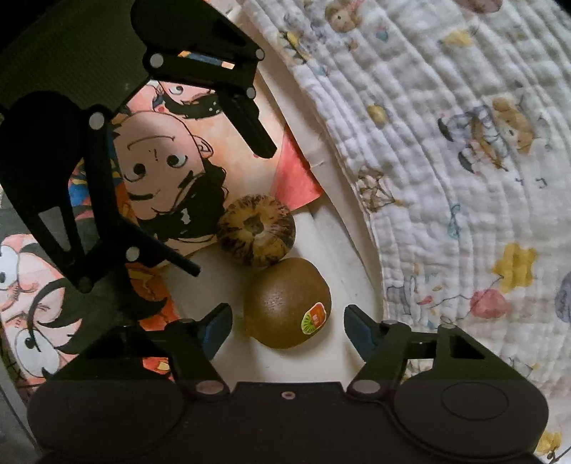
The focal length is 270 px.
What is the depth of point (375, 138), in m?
0.156
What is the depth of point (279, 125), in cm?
23.7
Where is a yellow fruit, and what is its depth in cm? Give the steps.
Location: (256, 227)
Edges: (229, 205), (284, 255)
Apparent size = √((284 - 229)² + (255 - 205)²) = 74 px
Real size ≈ 4.8 cm
Depth = focal length × real size / apparent size = 270 × 4.8 / 74 = 17.5 cm
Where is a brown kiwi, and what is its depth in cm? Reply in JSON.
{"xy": [288, 298], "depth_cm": 16.1}
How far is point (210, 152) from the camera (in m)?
0.204
